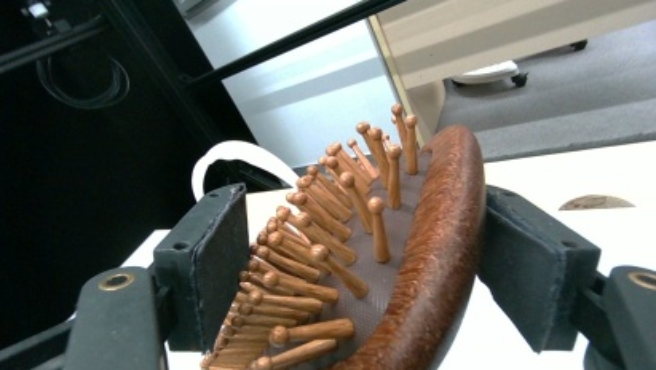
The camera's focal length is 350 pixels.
Next, the distance between the hairbrush located at (406,257) and pixel (642,316). No need to be exact. Tell me briefly. -> Approximately 35 mm.
What's the length of the vector from pixel (554,45) to pixel (596,13)? No need to be exact. Tell me briefly. -> The distance is about 120 mm.
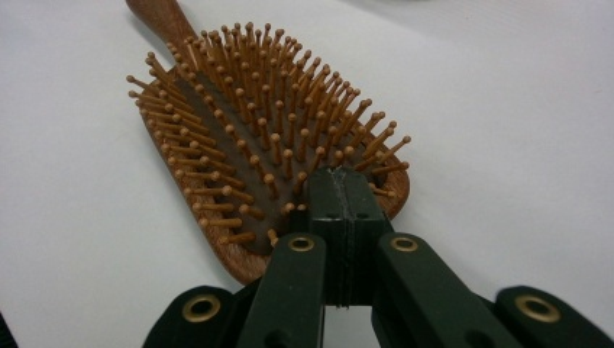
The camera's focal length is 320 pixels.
Next, the distance between the brush located at (239,158) and pixel (354,221). No need to be exact. Tell me briefly. -> Approximately 59 mm.
What's the length of the vector from pixel (77,189) to pixel (593,154)? No need to be exact. Tell me briefly. -> The distance is about 241 mm.
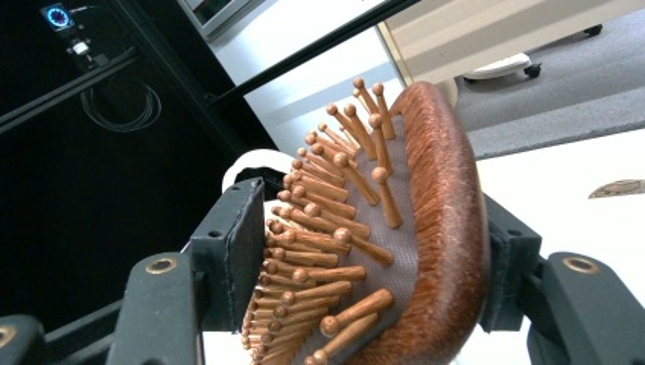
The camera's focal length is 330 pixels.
Next, the distance between the wooden hairbrush located at (441,228) and pixel (388,192). No need to be exact. Tell me briefly. -> Approximately 19 mm.
What's the length of the vector from pixel (221,298) to pixel (559,330)? No need to be exact. Tell me briefly. -> The distance is about 71 mm.
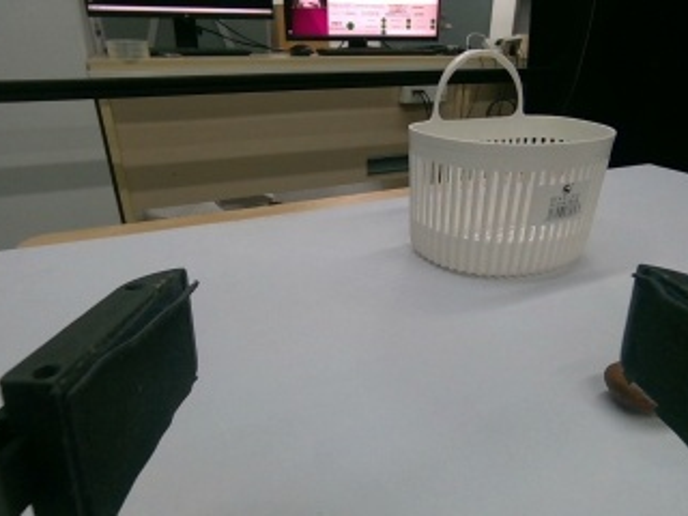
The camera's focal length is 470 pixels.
Next, the distance between pixel (340,117) and the basket located at (508,194). No need to be exact. Tell me briefly. -> Approximately 1319 mm.
What's the length of the vector from pixel (102,271) to pixel (228,91)? No need to be exact. Tell me briefly. -> The distance is about 834 mm.
